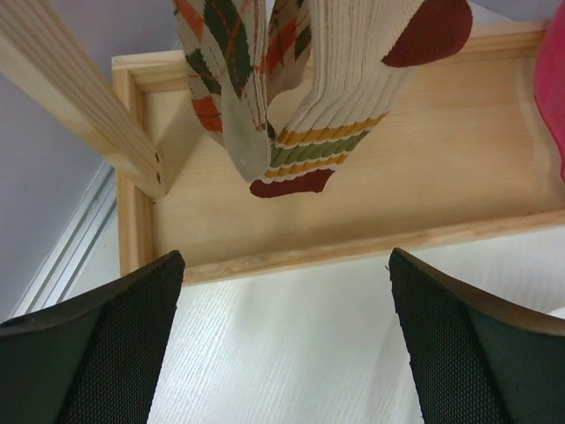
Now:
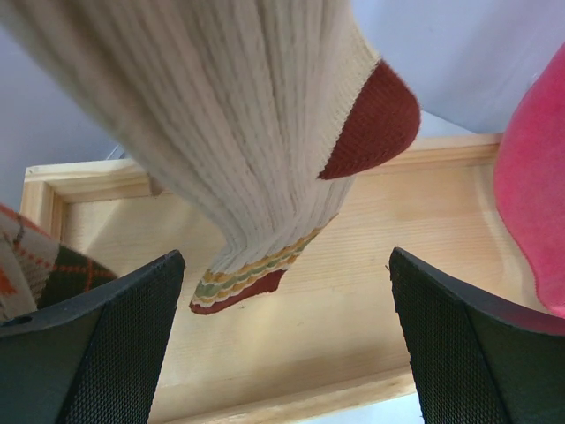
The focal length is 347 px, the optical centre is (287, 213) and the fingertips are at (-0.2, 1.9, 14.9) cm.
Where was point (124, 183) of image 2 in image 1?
[189, 73]
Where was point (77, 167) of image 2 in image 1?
[152, 57]
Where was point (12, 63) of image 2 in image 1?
out of view
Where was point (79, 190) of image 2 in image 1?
[154, 79]
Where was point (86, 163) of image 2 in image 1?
[159, 54]
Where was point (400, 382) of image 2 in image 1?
[426, 235]
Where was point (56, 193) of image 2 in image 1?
[136, 81]
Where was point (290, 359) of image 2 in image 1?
[333, 222]
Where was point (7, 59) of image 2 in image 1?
out of view
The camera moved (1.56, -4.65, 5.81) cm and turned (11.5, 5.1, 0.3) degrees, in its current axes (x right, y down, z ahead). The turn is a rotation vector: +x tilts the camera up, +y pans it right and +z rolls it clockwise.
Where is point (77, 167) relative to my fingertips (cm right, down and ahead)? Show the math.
In image 1: (152, 57)
Lens distortion: small
With the camera's turn undone = (152, 57) rotated by (-11.5, -5.1, -0.3) degrees = (125, 131)
Parallax in x = 125 - 77 = 48 px
Pixels from centre = 125 - 287 = -162 px
Depth = (focal length × move right - pixels from centre × move ahead) / parallax = (347 × 1.56 - (-162) × 5.81) / 48 = (541.32 - (-941.22)) / 48 = 1482.54 / 48 = 30.9 cm
Right of the camera ≈ -19.0 cm
Down from the camera ≈ -4.1 cm
From the fingertips = (right, down, depth) - fingertips = (-19.0, -4.1, 30.9) - (-0.2, 1.9, 14.9) = (-18.8, -6.0, 16.0) cm
Would closing now pinch that exact spot? no
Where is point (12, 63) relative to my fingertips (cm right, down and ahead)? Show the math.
In image 1: out of view, so can't triangulate
Estimated depth ≈ 25.9 cm
Right of the camera ≈ -20.8 cm
Down from the camera ≈ -11.4 cm
From the fingertips = (right, down, depth) - fingertips = (-20.8, -11.4, 25.9) - (-0.2, 1.9, 14.9) = (-20.6, -13.3, 11.0) cm
Would closing now pinch that exact spot? no
